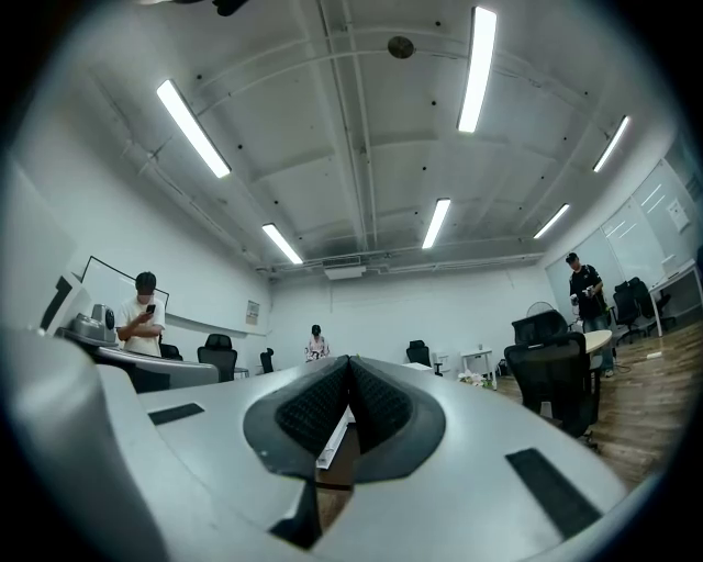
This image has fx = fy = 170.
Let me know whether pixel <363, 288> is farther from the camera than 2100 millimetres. yes
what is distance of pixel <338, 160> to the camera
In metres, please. about 2.083 metres
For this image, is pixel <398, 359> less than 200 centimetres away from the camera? no
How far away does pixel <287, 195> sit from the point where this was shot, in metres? about 2.675 metres
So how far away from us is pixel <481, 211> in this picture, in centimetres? about 331.8 centimetres
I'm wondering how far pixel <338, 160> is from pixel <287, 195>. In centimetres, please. about 114.9 centimetres
